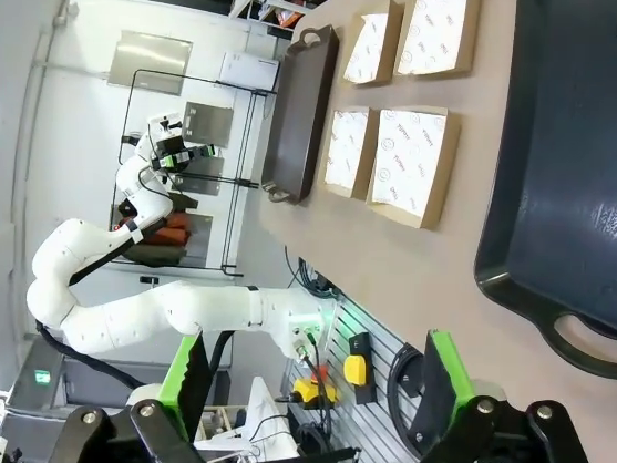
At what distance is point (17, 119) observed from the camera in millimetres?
2768

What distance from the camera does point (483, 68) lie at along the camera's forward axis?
1.347ft

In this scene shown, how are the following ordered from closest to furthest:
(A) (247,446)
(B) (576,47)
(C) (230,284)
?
(B) (576,47)
(A) (247,446)
(C) (230,284)

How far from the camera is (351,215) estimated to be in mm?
657

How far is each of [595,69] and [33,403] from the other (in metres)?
4.247

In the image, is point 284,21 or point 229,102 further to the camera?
point 229,102

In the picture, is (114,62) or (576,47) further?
(114,62)

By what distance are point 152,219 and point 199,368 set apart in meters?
0.893

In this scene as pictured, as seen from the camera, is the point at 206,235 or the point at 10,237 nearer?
the point at 10,237

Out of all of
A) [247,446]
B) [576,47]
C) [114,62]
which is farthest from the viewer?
[114,62]

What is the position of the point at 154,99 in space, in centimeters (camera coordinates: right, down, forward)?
(-152.1, -130.8, 363.2)

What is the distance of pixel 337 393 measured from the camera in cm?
89.4

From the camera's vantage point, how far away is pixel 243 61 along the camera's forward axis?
12.542 feet

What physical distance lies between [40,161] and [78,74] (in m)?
0.927

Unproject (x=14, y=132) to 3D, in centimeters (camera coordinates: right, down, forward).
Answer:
(-256.5, -86.6, 277.8)

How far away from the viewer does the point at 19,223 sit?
10.512 feet

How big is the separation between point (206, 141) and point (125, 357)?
2438 mm

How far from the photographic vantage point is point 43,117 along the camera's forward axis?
127.42 inches

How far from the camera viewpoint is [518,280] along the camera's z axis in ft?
1.127

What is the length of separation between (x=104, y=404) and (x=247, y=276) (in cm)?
220.0

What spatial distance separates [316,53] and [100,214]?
11.515 ft

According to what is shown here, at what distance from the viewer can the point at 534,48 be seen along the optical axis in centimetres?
32.9

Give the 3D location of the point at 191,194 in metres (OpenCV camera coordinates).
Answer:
(-1.208, -0.382, 4.010)
